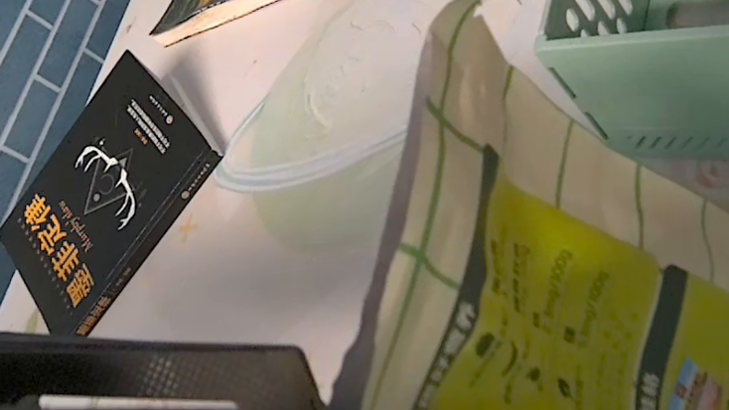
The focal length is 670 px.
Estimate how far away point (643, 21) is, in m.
0.35
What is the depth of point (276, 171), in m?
0.50
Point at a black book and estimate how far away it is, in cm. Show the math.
Pixel: (117, 183)
Opposite edges: (31, 293), (175, 101)
Size in pixels = √((175 - 31)² + (293 - 101)²) = 240 px
Actual size ≈ 21.0 cm
Depth = focal length · actual size / size in pixels = 670 · 21.0 / 240 = 58.6 cm
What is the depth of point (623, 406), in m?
0.13
